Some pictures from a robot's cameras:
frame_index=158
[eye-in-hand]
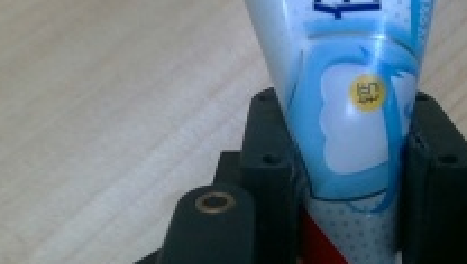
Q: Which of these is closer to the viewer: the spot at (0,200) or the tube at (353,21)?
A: the tube at (353,21)
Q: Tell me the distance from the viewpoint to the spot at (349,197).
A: 3in
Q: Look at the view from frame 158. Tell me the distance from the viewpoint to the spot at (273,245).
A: 3in
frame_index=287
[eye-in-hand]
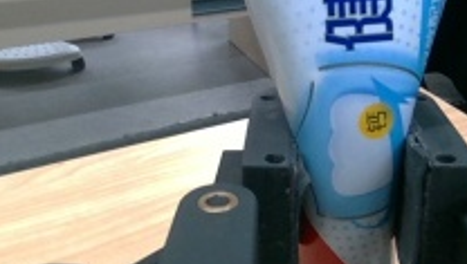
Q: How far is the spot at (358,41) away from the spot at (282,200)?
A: 1in
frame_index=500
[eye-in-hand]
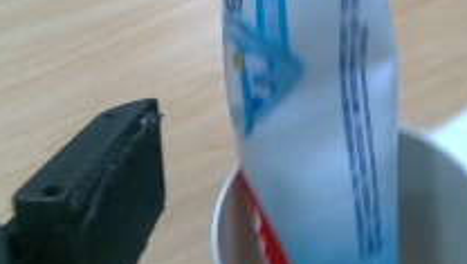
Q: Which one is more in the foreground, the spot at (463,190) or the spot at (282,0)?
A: the spot at (282,0)
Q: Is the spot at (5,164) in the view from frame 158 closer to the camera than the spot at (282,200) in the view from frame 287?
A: no
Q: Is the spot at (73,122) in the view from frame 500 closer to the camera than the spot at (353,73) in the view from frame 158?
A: no
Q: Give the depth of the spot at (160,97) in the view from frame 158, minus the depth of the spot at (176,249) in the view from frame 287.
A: 5in
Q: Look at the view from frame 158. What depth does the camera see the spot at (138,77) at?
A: 8in
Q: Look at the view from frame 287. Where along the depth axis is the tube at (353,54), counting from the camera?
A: 3in
